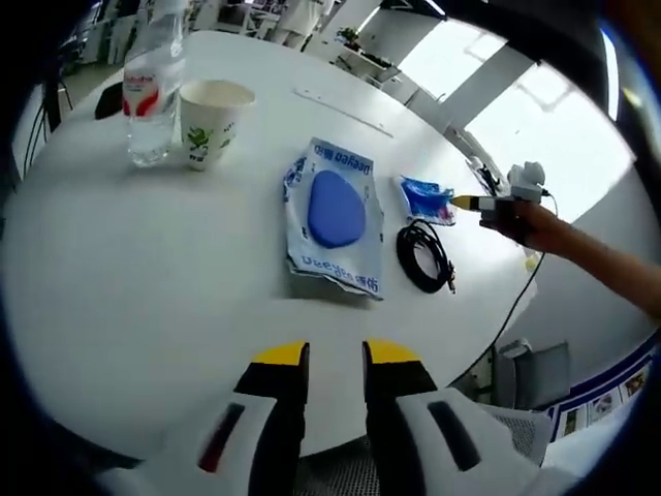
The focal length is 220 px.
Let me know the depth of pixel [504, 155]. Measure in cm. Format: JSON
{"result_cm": 185.6}
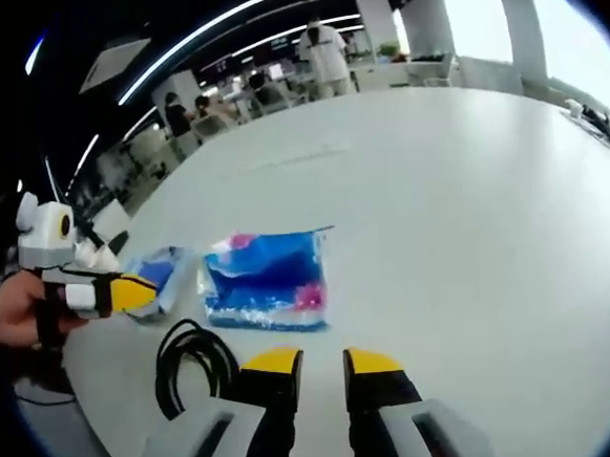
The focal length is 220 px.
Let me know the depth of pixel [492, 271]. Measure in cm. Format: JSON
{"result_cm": 13.7}
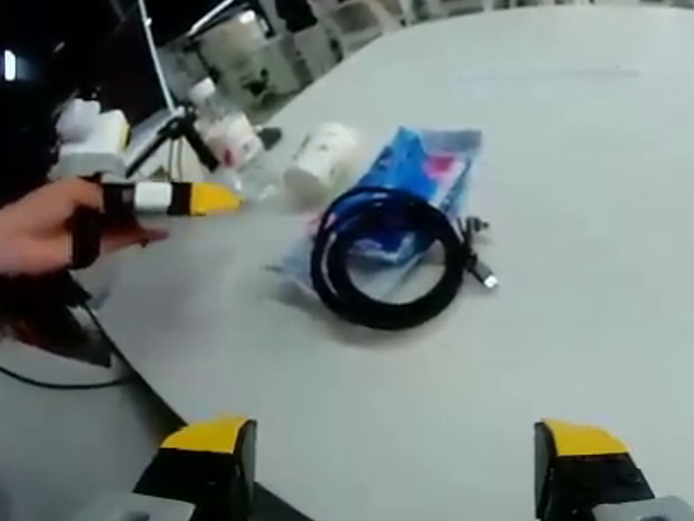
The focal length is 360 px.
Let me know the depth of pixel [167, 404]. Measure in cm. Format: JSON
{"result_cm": 28.7}
